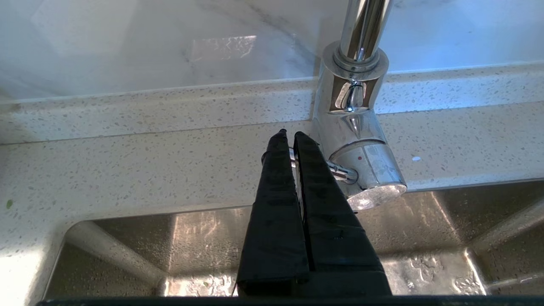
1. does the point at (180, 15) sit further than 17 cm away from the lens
yes
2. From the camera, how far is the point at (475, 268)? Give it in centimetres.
39.2 cm
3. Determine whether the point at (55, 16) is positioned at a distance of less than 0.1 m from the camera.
no
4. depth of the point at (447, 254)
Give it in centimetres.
40.4 cm
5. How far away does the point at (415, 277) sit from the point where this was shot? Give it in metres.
0.388 m
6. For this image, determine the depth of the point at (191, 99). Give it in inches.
11.5 in
